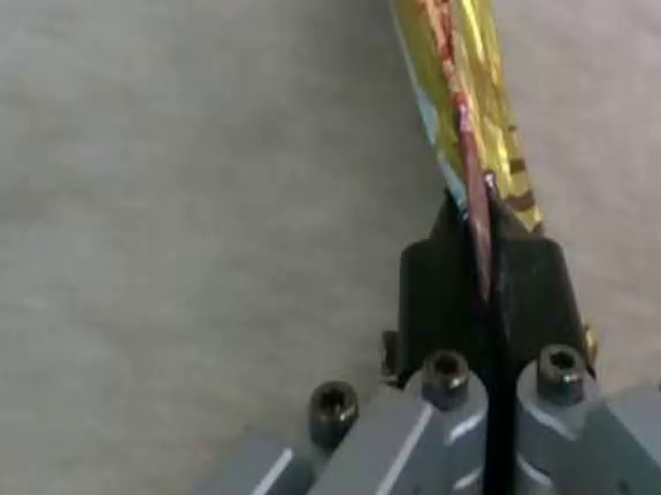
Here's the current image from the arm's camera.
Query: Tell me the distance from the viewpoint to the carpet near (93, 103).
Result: approximately 13.2 centimetres
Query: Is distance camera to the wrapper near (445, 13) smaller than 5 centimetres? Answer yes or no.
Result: no
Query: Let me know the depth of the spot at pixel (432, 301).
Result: approximately 10.8 centimetres
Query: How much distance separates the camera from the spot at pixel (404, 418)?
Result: approximately 8.4 centimetres
